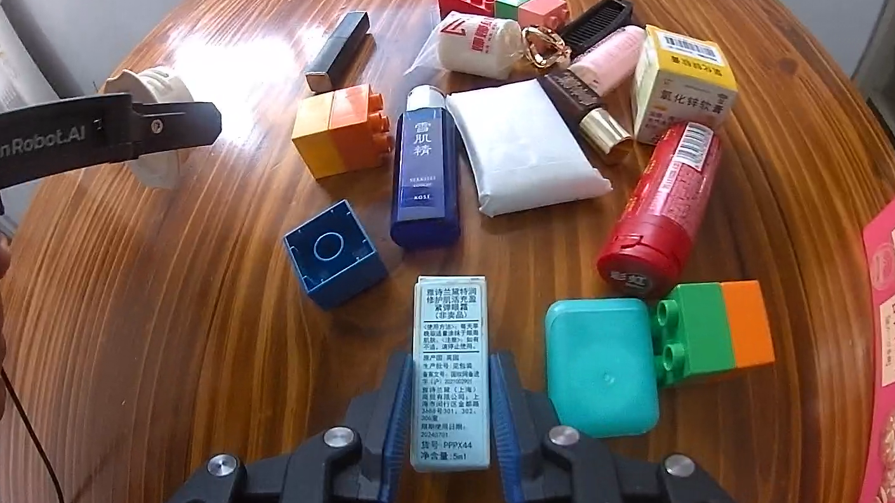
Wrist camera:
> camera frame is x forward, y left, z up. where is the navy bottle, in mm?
161, 10, 41
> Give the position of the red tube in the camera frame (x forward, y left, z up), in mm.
132, -82, 23
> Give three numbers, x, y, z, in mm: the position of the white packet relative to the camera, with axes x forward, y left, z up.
166, -34, 52
